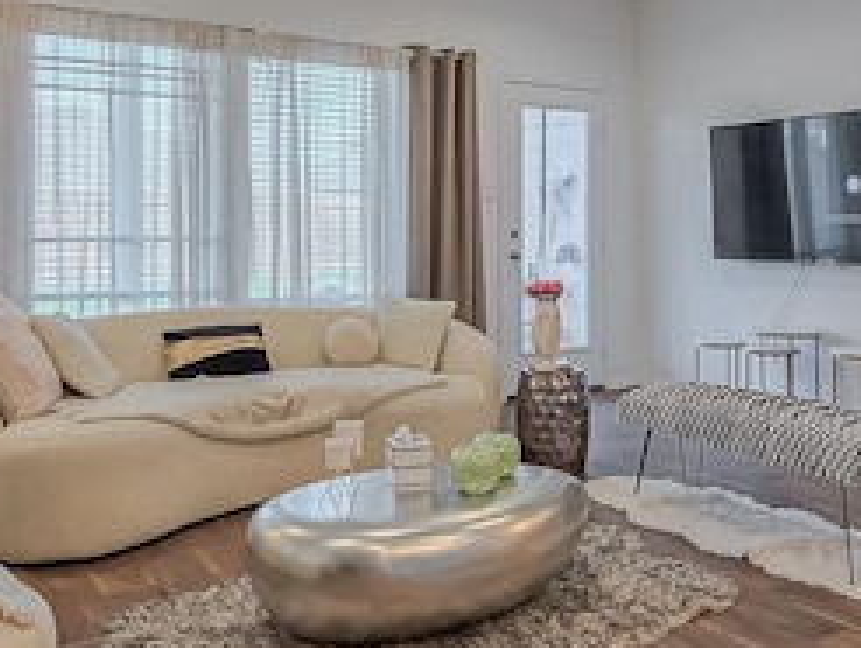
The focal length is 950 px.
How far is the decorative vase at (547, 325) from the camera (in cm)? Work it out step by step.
Edge pixels: (547, 298), (547, 362)
Physical span ≈ 30.6 cm
Apparent span = 362 - 298 = 64 px
Distance = focal length × physical span / apparent span = 950 × 30.6 / 64 = 454.2 cm
